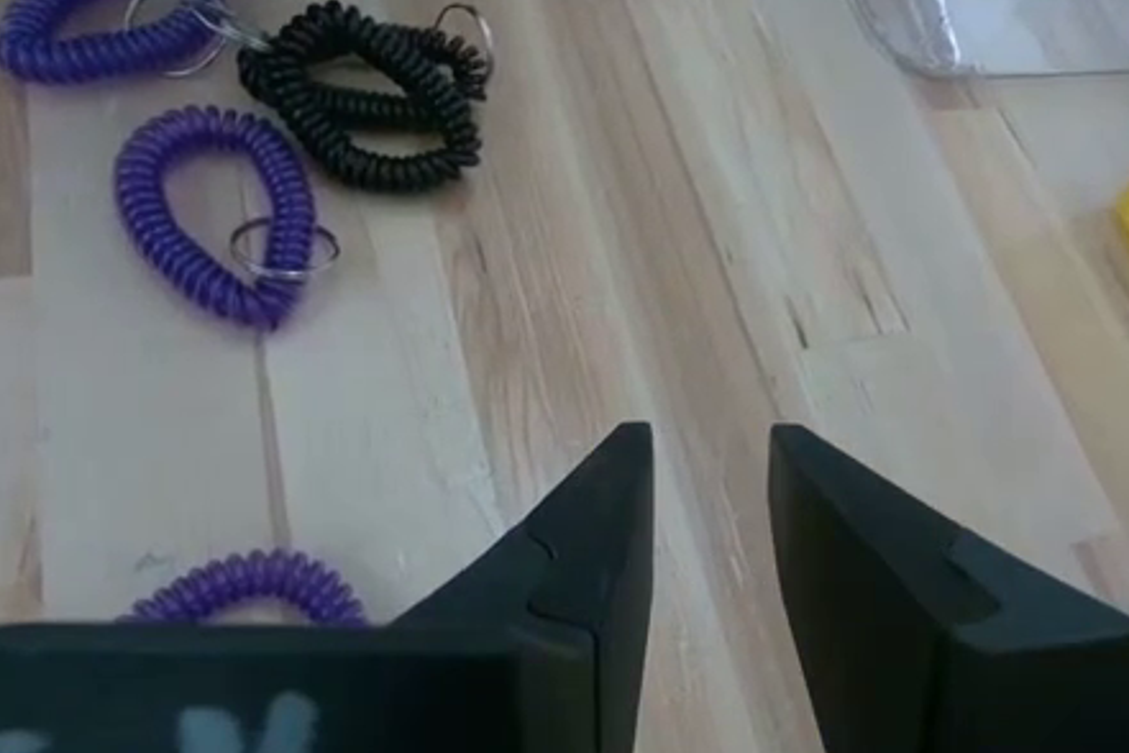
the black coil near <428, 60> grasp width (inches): 1.6
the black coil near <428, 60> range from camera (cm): 21.1
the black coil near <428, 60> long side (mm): 60
